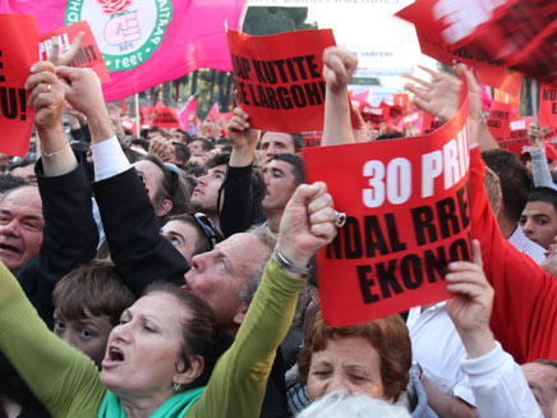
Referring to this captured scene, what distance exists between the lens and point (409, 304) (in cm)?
220

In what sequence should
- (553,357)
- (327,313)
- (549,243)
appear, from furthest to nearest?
1. (549,243)
2. (553,357)
3. (327,313)

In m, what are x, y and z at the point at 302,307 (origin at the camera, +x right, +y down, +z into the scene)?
(0.10, 0.42, 3.26)

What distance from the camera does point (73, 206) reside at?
10.1 ft

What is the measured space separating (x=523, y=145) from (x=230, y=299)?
6756 millimetres

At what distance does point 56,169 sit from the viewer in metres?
3.06

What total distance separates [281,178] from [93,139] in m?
2.04

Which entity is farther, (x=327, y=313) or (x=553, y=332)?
(x=553, y=332)

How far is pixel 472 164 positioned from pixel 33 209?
6.95ft

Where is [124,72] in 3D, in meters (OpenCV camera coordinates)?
(-1.52, -1.35, 7.49)

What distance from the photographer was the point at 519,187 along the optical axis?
184 inches

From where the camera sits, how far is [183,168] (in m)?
8.81

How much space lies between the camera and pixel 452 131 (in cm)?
227

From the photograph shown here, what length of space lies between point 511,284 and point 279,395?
0.95 meters

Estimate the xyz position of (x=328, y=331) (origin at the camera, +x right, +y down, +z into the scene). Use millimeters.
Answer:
(165, 401, 2507)

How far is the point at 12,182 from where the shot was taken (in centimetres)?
475

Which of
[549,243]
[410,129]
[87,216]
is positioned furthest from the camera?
[410,129]

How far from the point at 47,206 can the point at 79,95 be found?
476 mm

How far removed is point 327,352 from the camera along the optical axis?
248 centimetres

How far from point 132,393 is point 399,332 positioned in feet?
2.93

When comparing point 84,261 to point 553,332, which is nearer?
point 553,332

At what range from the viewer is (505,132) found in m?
8.98

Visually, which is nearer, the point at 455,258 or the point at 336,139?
the point at 455,258
